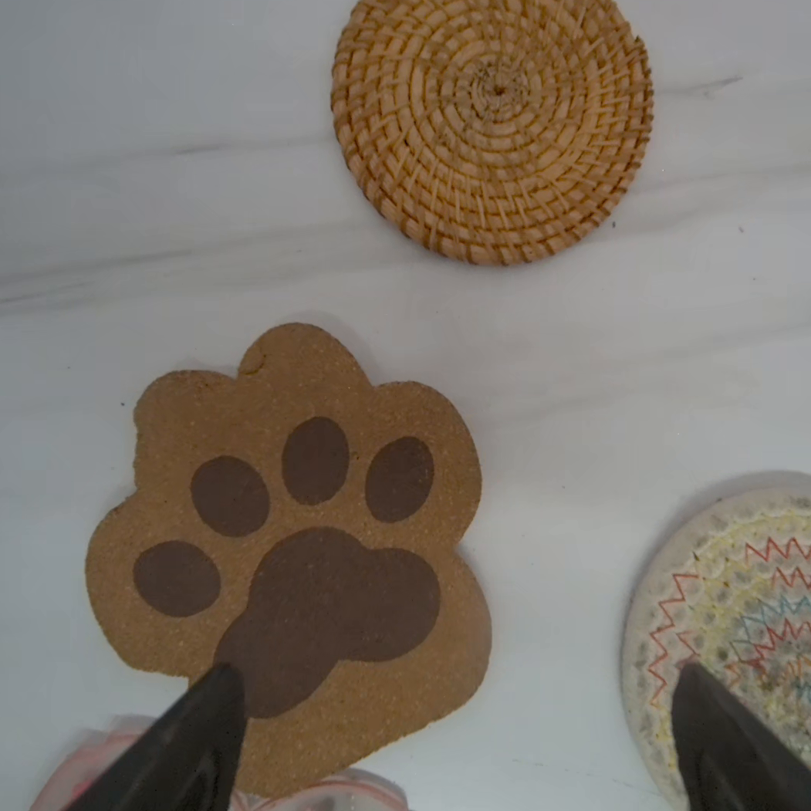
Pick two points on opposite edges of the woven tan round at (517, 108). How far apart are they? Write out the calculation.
True span ~ 10.7 cm
Opposite edges: (332, 108), (651, 108)
Apparent span = 651 - 332 = 319 px
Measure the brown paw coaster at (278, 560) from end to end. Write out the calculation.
True span ~ 11.9 cm
Opposite edges: (205, 371), (391, 742)
Apparent span = sqrt((391 - 205)**2 + (742 - 371)**2) = 415 px
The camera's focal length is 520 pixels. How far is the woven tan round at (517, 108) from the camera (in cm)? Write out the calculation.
Distance from the camera = focal length * true span / apparent span = 520 * 10.7 / 319 = 17.4 cm
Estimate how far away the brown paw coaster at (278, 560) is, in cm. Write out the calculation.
Distance from the camera = focal length * true span / apparent span = 520 * 11.9 / 415 = 14.9 cm
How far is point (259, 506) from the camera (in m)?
0.157
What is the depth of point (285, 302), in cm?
16.8
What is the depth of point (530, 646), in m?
0.161
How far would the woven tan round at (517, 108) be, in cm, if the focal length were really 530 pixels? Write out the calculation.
Distance from the camera = focal length * true span / apparent span = 530 * 10.7 / 319 = 17.8 cm
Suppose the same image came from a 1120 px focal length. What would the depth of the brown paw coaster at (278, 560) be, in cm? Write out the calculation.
Distance from the camera = focal length * true span / apparent span = 1120 * 11.9 / 415 = 32.1 cm
